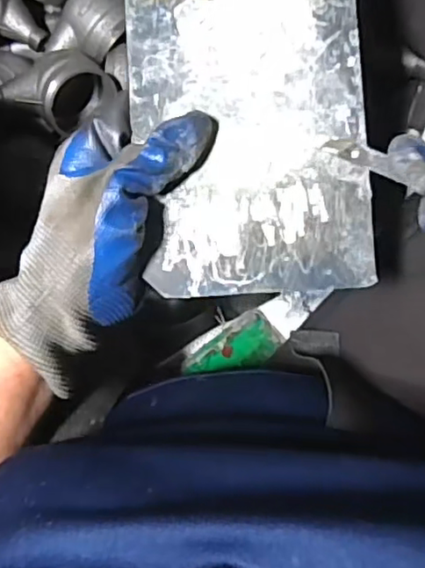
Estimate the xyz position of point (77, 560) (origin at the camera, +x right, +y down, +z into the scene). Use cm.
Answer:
(-4.2, 8.4, 18.8)

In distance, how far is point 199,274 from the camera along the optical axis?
303 millimetres

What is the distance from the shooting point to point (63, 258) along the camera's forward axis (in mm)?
266

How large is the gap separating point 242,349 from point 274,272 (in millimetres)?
168

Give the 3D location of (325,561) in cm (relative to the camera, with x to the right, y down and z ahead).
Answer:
(3.1, 7.9, 19.0)

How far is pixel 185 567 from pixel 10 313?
5.36 inches

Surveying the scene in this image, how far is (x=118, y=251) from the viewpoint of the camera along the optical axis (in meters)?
0.271

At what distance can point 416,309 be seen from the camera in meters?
0.429

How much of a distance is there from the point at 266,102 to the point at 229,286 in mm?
95

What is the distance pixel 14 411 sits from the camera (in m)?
0.285

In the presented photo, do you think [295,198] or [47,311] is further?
[295,198]

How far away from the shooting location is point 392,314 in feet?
1.436

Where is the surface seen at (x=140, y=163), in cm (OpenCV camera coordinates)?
(-3.4, -5.6, 27.1)

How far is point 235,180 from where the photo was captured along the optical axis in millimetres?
303

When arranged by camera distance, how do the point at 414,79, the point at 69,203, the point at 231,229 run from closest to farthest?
the point at 69,203
the point at 231,229
the point at 414,79

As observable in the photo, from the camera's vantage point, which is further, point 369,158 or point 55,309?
point 369,158

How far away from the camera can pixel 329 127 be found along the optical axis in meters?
0.311

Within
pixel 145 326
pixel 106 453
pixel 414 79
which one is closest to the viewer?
pixel 106 453

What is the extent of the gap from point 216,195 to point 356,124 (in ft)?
0.265

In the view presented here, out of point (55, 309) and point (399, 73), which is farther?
point (399, 73)

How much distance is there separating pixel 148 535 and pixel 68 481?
0.038 meters

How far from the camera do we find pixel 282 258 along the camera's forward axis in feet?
1.017

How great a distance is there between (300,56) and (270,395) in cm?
17.7
